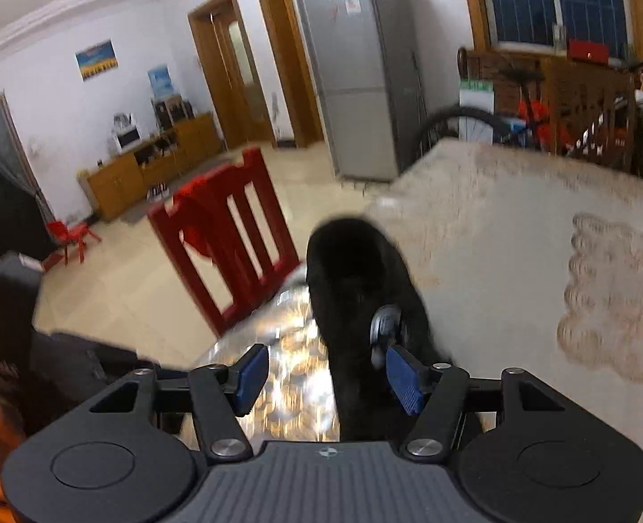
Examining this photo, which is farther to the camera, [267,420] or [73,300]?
[73,300]

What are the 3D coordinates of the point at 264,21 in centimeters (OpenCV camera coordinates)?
(-55.4, -226.7, 252.5)

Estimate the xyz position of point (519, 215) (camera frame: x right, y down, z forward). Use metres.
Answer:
(0.298, -0.072, 0.438)

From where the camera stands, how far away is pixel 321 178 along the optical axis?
8.462 feet

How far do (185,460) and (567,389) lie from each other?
12.01 inches

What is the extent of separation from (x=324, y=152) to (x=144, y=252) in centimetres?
183.0

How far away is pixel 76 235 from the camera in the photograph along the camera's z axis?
2.48 metres

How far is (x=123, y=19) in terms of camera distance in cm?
253.3

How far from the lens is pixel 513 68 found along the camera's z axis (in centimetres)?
116.3

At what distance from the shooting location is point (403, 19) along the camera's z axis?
5.668ft

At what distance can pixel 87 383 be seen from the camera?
182 mm

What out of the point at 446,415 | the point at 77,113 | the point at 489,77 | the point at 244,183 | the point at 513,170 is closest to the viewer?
the point at 446,415

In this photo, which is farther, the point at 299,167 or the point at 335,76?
the point at 299,167

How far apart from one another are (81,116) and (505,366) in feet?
13.13

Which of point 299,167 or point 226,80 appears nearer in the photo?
point 299,167

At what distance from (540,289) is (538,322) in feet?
0.17

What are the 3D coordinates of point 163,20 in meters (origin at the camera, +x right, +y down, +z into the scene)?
(-1.913, -2.900, 2.894)

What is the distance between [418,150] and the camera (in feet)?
5.36

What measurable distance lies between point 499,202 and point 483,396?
0.48 m

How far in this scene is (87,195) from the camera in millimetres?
2938

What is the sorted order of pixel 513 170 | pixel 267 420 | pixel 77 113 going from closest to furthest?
pixel 267 420 → pixel 513 170 → pixel 77 113

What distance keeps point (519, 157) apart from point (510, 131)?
36.23 inches

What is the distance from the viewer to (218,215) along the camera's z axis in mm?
776
